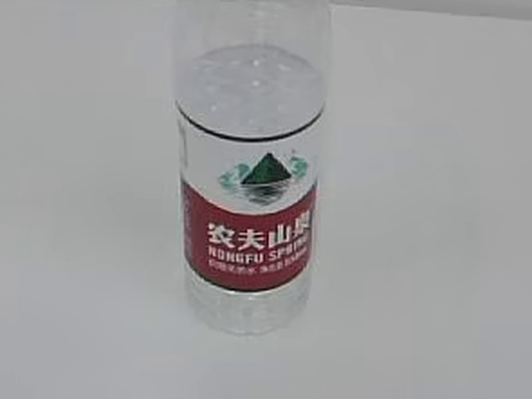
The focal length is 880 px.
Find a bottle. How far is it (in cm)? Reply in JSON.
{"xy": [251, 49], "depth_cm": 33.2}
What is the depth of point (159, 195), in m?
0.51
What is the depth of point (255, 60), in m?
0.33
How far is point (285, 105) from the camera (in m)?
0.34
